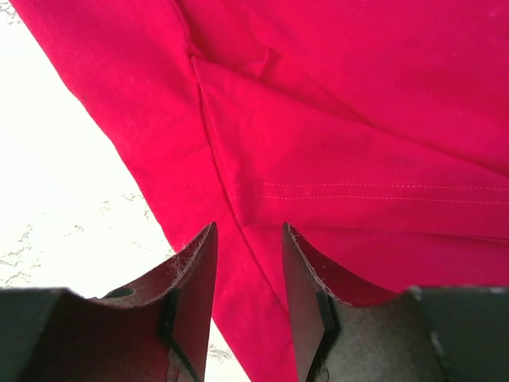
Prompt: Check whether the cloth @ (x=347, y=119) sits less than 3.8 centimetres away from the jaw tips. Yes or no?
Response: No

